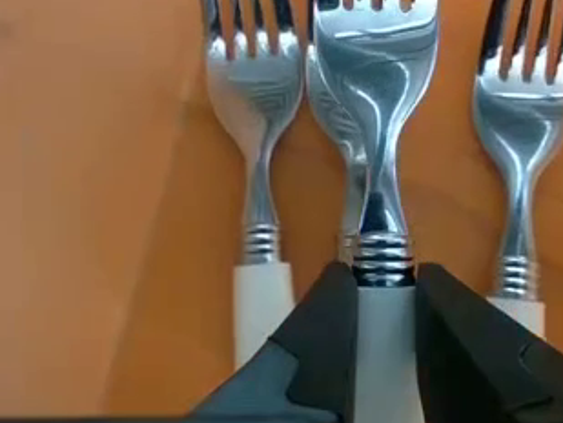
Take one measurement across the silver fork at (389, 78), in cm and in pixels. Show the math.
Real span ≈ 2.1 cm
Edges: (323, 78), (429, 78)
Apparent span = 429 - 323 = 106 px
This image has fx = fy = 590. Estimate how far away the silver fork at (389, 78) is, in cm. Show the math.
Depth = focal length * real span / apparent span = 590 * 2.1 / 106 = 11.7 cm
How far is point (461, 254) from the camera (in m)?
0.141
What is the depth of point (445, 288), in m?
0.095
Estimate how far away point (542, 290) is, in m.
0.139
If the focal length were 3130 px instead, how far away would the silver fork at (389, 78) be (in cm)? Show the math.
Depth = focal length * real span / apparent span = 3130 * 2.1 / 106 = 62.0 cm
